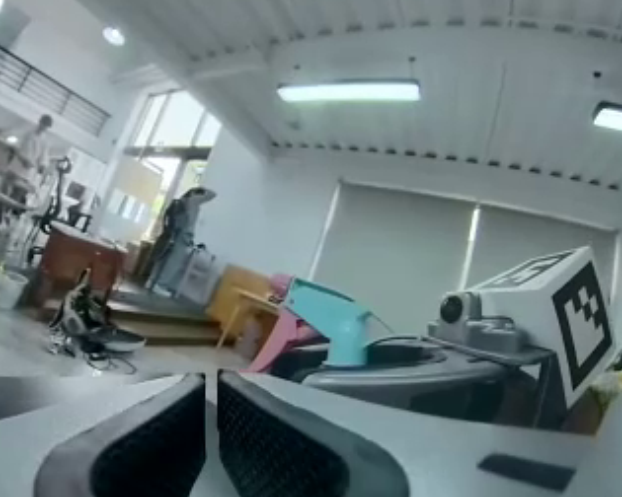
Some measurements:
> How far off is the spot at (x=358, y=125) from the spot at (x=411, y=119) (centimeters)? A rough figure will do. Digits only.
64
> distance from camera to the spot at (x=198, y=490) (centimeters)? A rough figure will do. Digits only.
23
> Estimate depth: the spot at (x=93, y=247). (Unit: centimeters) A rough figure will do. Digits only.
196
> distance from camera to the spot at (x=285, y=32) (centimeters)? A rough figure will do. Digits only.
222
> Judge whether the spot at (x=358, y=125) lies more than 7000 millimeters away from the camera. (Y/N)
N.
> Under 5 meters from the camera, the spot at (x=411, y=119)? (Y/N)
Y.
